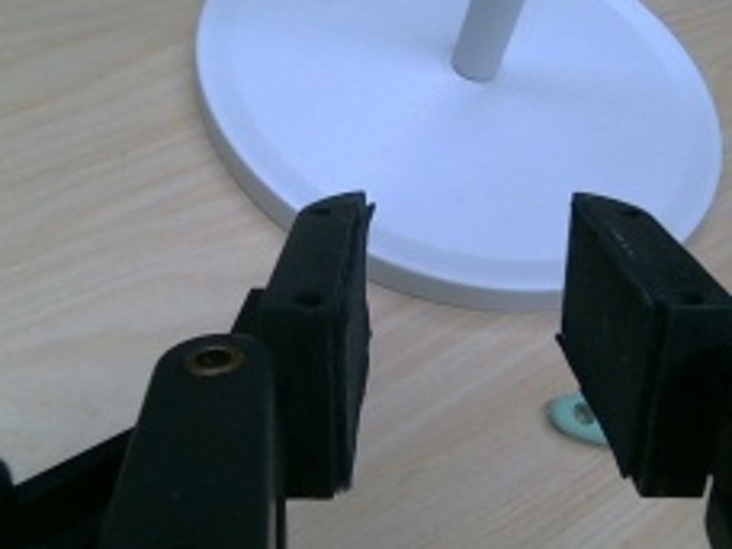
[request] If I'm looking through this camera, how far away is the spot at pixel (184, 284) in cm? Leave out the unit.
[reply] 21.2
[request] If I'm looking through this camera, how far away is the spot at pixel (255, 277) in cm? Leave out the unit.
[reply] 21.7
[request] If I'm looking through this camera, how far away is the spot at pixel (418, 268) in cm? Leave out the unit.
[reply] 21.3
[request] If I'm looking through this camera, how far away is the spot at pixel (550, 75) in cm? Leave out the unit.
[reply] 27.6
